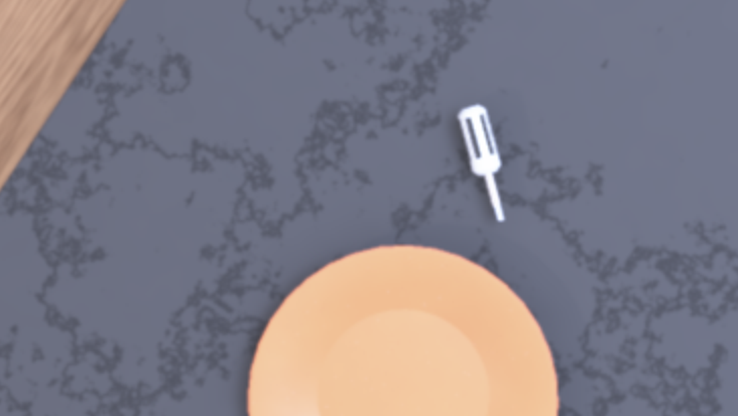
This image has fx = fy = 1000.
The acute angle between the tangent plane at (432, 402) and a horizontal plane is 0°.
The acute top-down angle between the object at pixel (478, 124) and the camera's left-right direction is 75°.
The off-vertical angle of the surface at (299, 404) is 69°.
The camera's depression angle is 85°.
